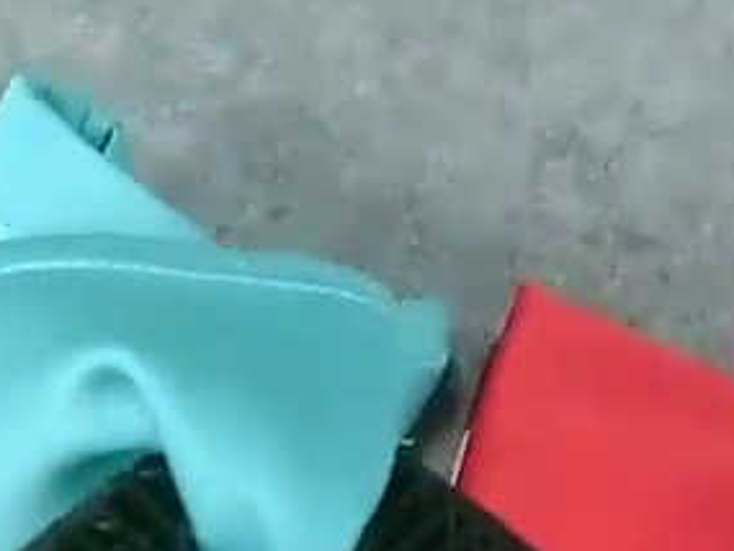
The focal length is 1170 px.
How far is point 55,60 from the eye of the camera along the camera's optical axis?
283 mm

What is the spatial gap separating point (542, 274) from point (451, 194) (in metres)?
0.031

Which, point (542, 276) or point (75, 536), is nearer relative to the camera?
point (75, 536)

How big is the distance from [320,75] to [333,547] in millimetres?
197

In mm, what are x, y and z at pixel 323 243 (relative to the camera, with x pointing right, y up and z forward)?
(-11, 8, 291)

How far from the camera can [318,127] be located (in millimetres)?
294

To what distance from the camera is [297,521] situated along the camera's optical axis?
11.6cm

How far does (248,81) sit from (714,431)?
139 mm

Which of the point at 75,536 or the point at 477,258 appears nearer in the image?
the point at 75,536

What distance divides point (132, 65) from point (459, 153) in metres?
0.085

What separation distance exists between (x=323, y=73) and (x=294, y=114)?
1.3cm

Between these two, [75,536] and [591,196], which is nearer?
[75,536]

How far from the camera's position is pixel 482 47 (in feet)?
1.003

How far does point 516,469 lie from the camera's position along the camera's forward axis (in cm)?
25.4

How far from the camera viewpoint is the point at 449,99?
30.2cm

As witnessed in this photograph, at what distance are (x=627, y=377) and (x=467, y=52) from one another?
9.5cm

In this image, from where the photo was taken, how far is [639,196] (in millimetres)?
307

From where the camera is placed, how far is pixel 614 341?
0.275 m

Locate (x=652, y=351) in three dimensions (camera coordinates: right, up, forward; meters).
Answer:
(0.067, -0.018, 0.274)

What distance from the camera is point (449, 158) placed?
300 mm

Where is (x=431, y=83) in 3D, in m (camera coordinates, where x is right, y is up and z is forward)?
(0.017, 0.049, 0.302)
